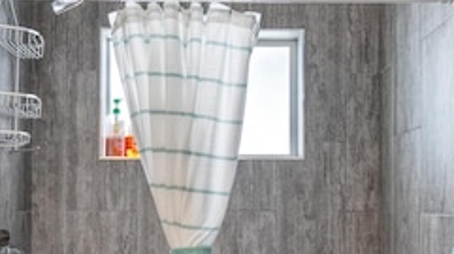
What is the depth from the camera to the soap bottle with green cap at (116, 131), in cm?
283.0
